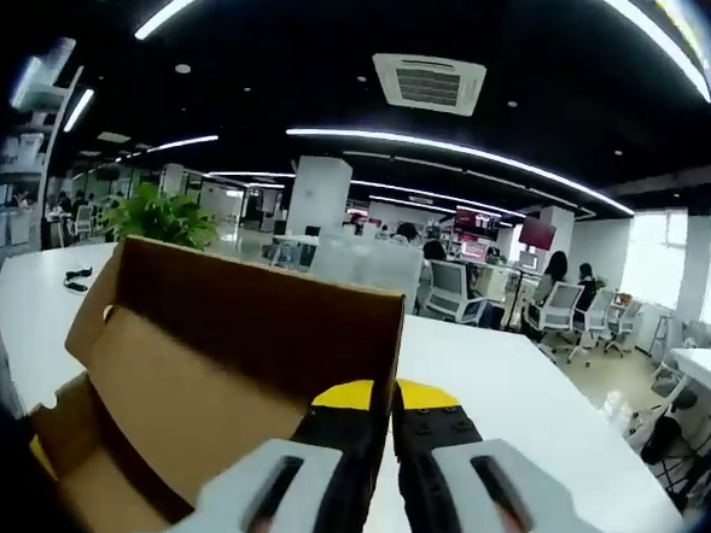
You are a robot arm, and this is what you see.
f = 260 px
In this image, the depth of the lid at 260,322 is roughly 17.4 centimeters.
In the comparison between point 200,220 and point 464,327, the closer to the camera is point 200,220.
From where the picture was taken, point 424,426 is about 7.2 centimeters away.
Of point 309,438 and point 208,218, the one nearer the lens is point 309,438.
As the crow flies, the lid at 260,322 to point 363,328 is 7.9 centimeters.
